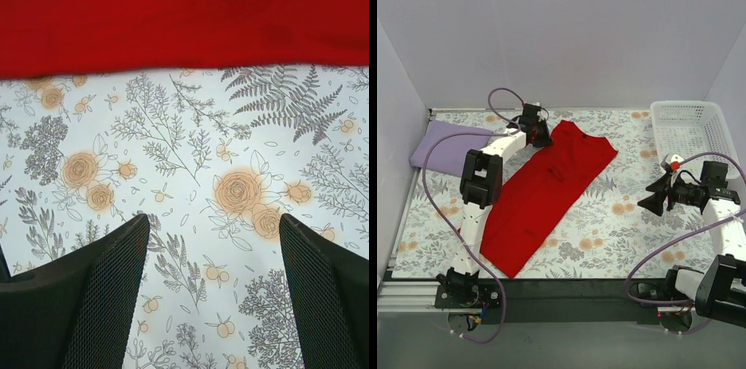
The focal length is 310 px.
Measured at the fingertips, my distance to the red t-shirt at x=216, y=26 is 11.2 inches.
